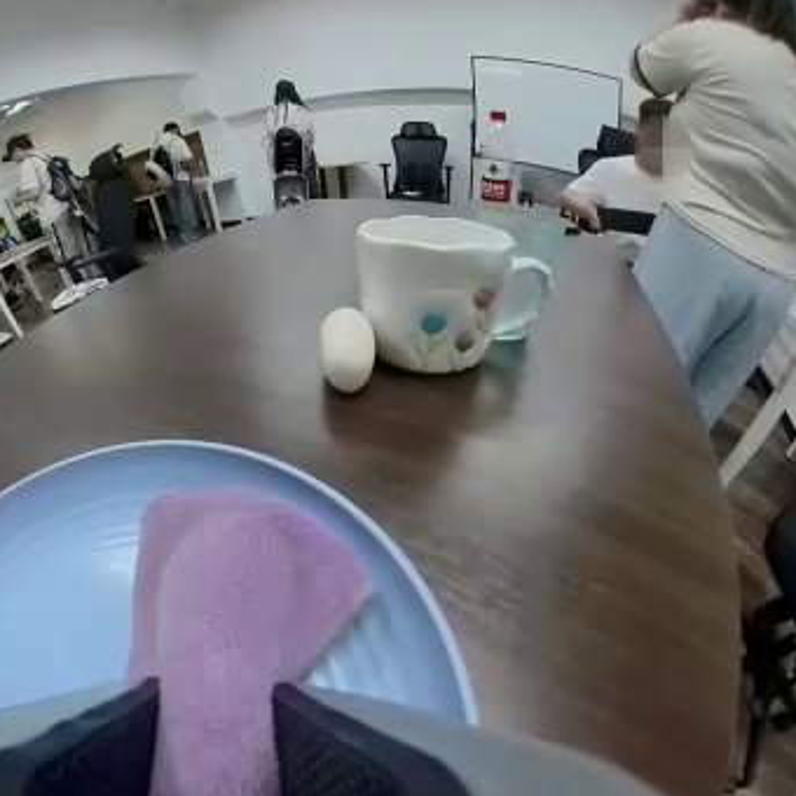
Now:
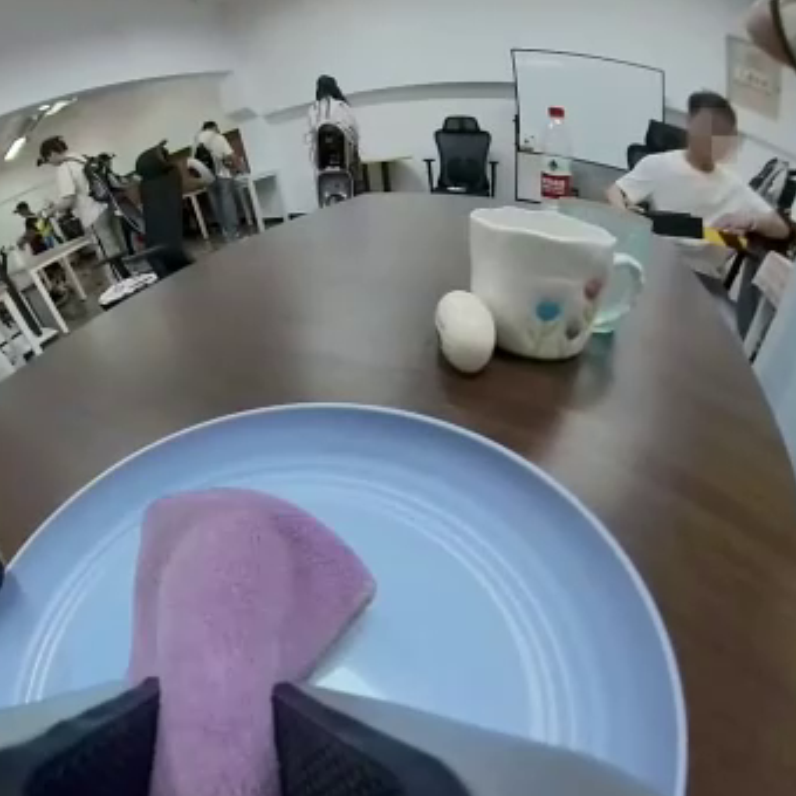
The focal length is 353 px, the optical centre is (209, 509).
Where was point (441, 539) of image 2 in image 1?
hidden
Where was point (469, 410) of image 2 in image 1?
[341, 436]
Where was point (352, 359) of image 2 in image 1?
[237, 382]
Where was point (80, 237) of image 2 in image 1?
[39, 238]
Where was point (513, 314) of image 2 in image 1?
[397, 329]
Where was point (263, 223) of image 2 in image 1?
[221, 226]
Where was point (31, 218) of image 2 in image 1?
out of view
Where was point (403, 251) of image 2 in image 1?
[324, 262]
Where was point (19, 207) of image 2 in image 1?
out of view
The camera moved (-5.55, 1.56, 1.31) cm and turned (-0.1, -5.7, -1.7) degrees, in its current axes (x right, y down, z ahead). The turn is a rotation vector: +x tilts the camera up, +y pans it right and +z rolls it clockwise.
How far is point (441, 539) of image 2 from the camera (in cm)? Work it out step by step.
In image 1: hidden, so can't triangulate
Depth ~ 12.5 cm
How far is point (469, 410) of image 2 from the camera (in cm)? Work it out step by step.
In image 1: (341, 436)
Lens distortion: too large to triangulate
Depth ~ 17.5 cm
